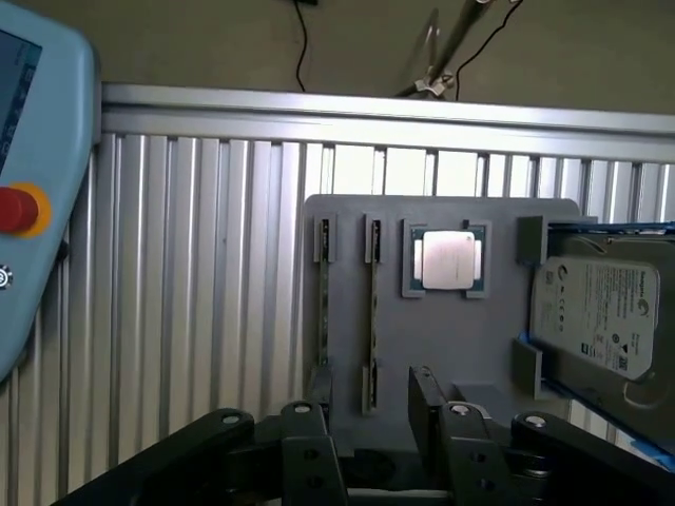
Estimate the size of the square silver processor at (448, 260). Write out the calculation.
Physical size ≈ 4.2 cm
Edge pixels: (448, 231), (448, 289)
Size in the image = 289 − 231 = 58 px
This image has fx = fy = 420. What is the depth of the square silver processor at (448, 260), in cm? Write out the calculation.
Distance from the camera = focal length × physical size / size in the image = 420 × 4.2 / 58 = 30.4 cm
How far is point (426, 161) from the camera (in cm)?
32.0
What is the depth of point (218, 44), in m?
1.123
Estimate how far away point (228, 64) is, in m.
1.126
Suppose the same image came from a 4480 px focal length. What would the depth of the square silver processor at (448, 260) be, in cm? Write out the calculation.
Distance from the camera = focal length × physical size / size in the image = 4480 × 4.2 / 58 = 324.4 cm
